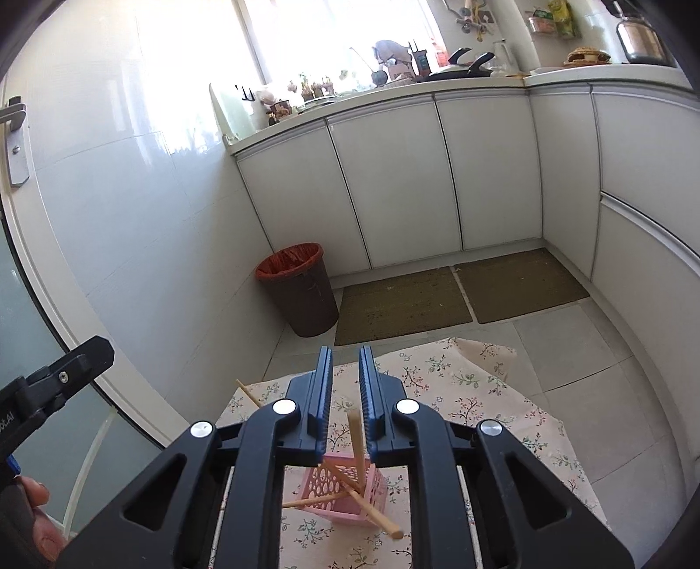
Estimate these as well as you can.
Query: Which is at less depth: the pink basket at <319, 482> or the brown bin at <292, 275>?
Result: the pink basket
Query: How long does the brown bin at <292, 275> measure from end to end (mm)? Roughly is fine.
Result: approximately 366 mm
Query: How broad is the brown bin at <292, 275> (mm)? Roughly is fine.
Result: approximately 221 mm
